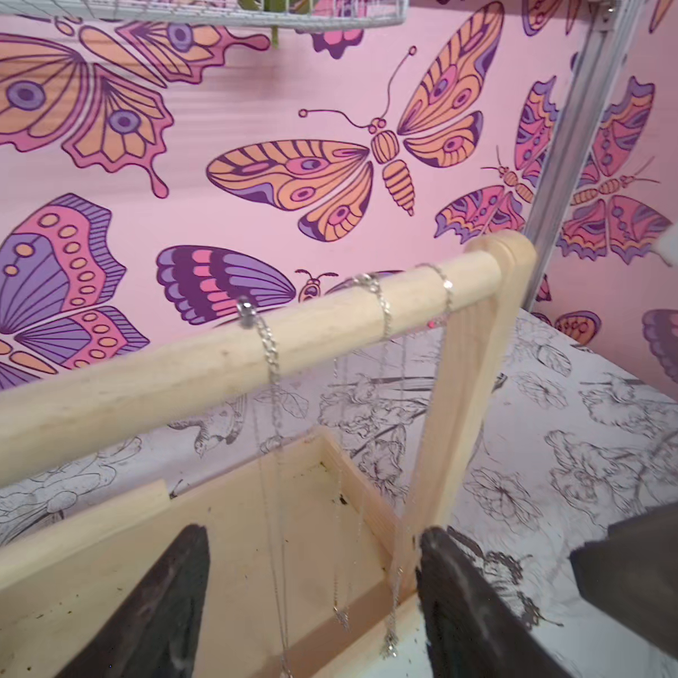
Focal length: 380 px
the pale wooden jewelry display stand near x=8, y=615 separation from fingertips: 29.1 cm
